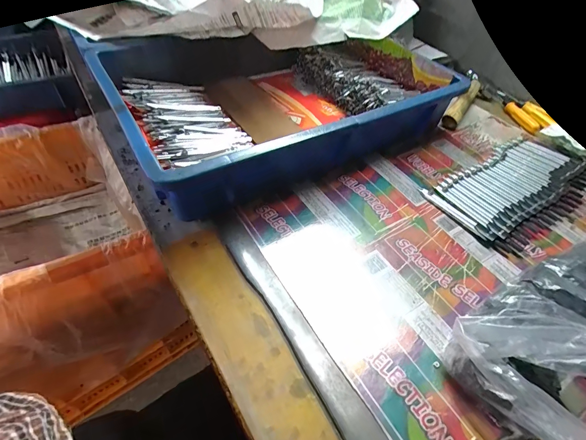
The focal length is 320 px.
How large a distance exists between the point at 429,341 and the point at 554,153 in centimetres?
37.7

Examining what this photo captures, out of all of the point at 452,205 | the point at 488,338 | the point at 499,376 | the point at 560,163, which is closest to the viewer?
the point at 499,376

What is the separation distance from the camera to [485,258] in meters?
0.334

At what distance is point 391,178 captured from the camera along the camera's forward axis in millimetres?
403

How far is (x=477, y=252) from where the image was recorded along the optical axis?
0.338 meters

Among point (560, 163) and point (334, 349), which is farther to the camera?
point (560, 163)

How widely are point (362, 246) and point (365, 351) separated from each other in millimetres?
107

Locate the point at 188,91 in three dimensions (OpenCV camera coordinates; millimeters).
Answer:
(-151, -186, 470)

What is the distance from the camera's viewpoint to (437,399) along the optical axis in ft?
0.789

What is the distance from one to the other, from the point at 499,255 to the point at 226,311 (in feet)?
0.923

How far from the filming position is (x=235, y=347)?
25.5cm

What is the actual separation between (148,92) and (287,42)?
0.207 meters

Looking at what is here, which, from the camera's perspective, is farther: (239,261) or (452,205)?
(452,205)

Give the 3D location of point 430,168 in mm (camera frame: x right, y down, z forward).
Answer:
(181, -68, 424)

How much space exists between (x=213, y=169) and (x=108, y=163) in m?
0.465

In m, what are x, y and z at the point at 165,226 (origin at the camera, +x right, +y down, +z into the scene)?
(-0.133, 0.007, 0.338)

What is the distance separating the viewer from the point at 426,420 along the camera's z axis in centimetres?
23.0

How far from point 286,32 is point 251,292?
1.194 ft

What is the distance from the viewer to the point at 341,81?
0.490 metres

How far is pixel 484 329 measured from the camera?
25.6 cm

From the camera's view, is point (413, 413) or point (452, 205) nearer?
point (413, 413)

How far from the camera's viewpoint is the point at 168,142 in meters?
0.376

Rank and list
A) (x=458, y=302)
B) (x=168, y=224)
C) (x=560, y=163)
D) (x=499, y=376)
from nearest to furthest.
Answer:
(x=499, y=376) → (x=458, y=302) → (x=168, y=224) → (x=560, y=163)
